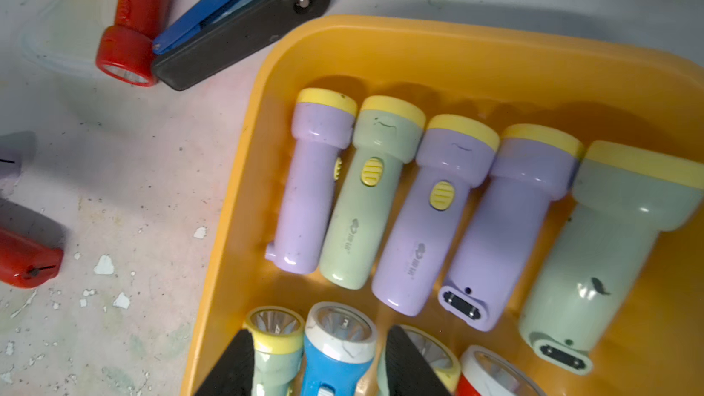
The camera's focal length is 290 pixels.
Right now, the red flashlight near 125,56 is 259 mm from the gripper tips.
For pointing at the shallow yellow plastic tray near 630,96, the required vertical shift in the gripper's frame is up.
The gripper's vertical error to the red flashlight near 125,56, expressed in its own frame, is 63 mm up.
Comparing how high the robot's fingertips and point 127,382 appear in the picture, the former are higher.
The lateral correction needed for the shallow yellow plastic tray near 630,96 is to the right.
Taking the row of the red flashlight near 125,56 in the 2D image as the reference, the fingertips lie below it.
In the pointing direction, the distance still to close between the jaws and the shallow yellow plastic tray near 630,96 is 100 mm.
